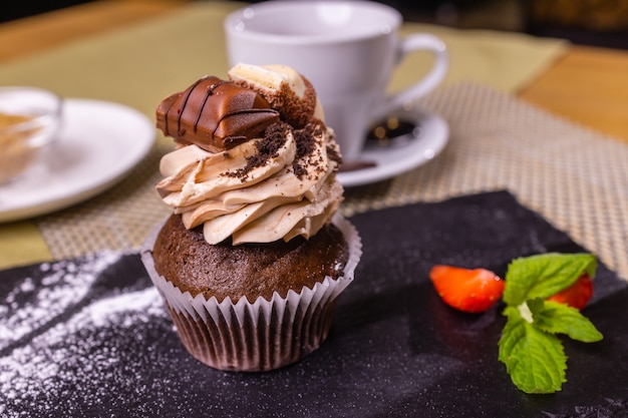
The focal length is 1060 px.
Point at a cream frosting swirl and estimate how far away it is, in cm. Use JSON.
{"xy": [261, 170], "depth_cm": 33.1}
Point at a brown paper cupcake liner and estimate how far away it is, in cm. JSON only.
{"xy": [256, 319], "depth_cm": 34.6}
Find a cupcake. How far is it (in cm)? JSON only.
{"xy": [250, 221], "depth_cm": 33.7}
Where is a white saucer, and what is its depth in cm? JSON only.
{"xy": [401, 152], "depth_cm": 49.5}
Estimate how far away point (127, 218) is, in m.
0.46
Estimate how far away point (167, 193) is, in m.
0.35
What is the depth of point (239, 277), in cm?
34.1
